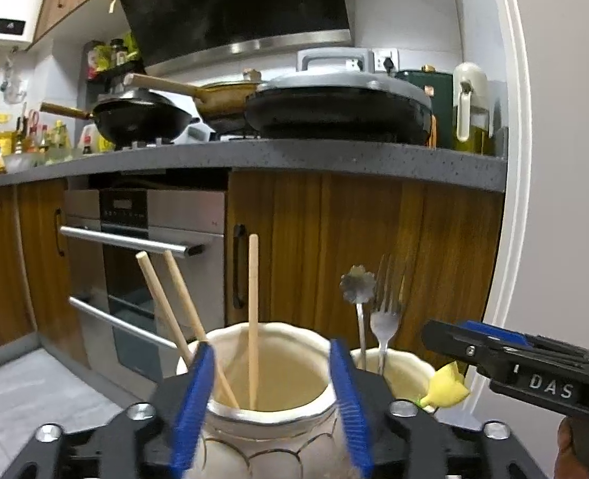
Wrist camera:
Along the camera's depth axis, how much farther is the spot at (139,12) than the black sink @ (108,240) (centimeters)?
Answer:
This photo doesn't show any black sink.
Range to the spot at (100,48) (centimeters)?
Answer:
117.7 cm
